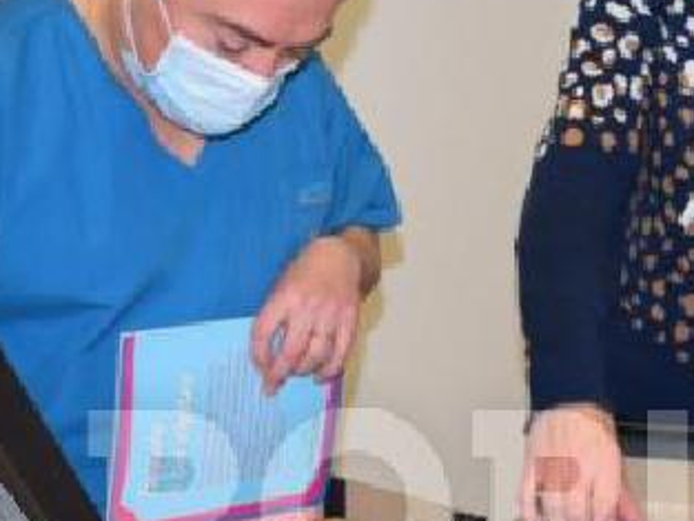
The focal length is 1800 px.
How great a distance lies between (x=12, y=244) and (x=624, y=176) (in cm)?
48

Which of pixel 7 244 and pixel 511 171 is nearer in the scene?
pixel 7 244

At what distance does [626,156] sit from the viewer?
1403 millimetres

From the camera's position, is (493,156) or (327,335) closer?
(327,335)

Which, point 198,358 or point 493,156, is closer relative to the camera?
point 198,358

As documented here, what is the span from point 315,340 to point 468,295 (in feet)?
6.13

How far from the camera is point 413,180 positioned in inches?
117

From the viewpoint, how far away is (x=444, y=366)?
308cm

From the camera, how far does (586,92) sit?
4.57ft

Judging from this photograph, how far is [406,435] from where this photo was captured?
9.67 ft

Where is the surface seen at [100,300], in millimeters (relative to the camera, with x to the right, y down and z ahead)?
(-165, 27, 1237)

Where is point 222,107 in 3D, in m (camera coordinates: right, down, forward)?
(-0.09, -0.11, 1.26)

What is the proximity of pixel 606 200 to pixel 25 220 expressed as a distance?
1.47ft

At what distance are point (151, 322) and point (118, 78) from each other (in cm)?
17

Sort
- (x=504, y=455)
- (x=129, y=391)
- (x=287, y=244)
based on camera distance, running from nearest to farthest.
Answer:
(x=129, y=391), (x=287, y=244), (x=504, y=455)

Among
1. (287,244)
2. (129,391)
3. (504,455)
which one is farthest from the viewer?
(504,455)

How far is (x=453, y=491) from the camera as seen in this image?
124 inches

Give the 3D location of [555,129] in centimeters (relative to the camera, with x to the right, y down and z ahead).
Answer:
(16, -10, 141)

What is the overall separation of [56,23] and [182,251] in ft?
0.59

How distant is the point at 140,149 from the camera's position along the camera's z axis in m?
1.29

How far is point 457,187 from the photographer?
10.00 feet

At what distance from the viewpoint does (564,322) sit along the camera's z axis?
4.35 feet

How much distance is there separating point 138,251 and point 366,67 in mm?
1650
